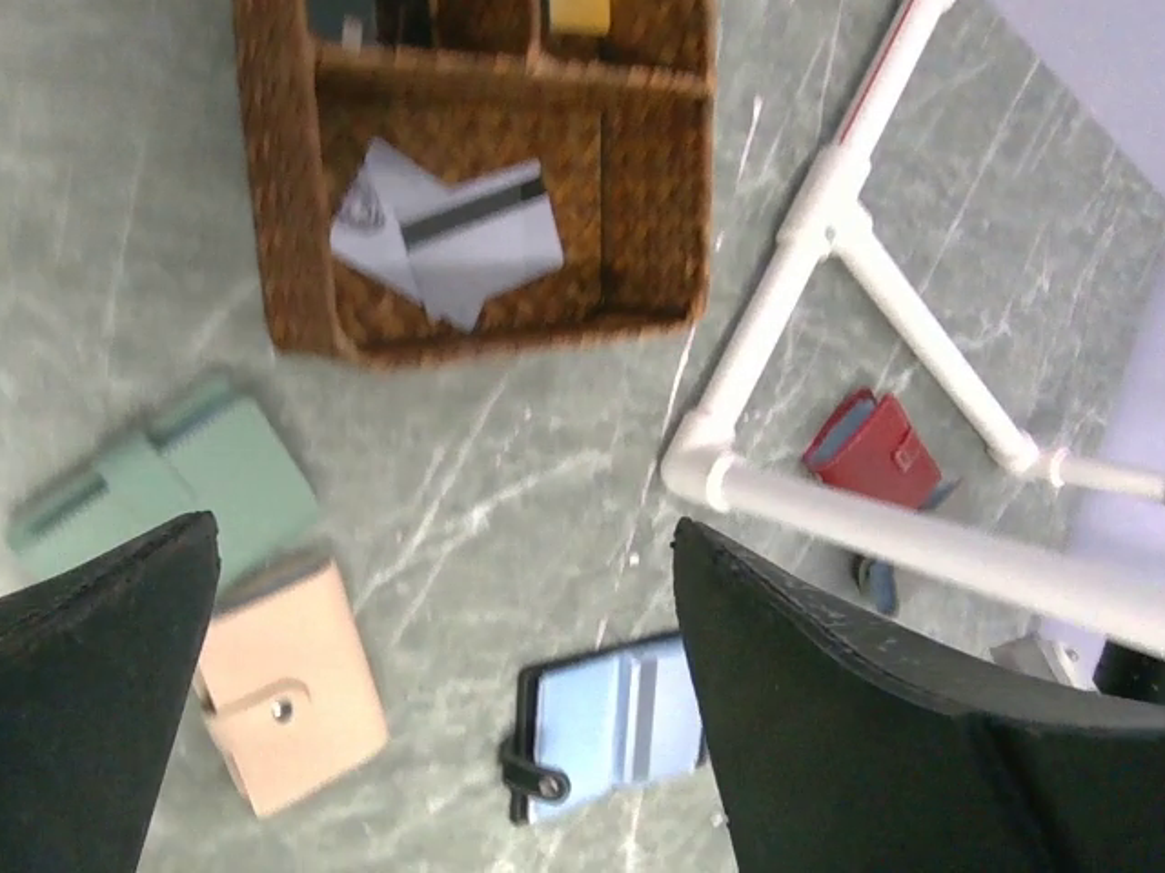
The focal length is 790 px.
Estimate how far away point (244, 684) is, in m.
0.348
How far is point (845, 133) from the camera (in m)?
0.485
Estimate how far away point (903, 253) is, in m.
0.569
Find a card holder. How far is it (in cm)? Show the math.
Pixel: (281, 681)
Endpoints: (205, 714), (367, 660)
Size in the image = sqrt((367 - 205)^2 + (714 - 660)^2) = 171 px
Real size: about 7.6 cm
Distance from the camera = focal length * real size / size in the image = 790 * 7.6 / 171 = 35.1 cm
